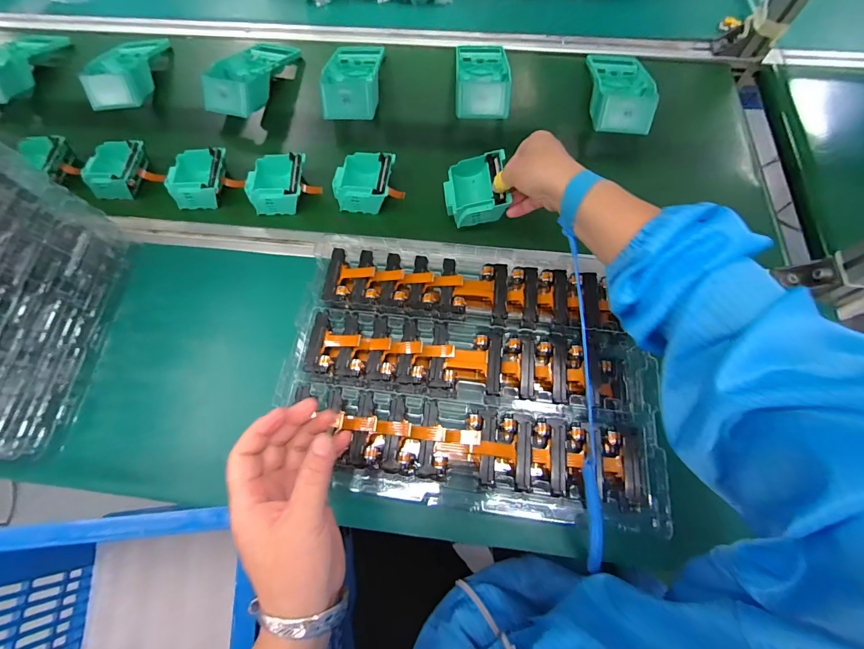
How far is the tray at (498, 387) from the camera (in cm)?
39.5
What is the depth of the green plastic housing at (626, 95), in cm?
57.4
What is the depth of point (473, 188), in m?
0.445
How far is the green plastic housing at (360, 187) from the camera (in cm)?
50.8
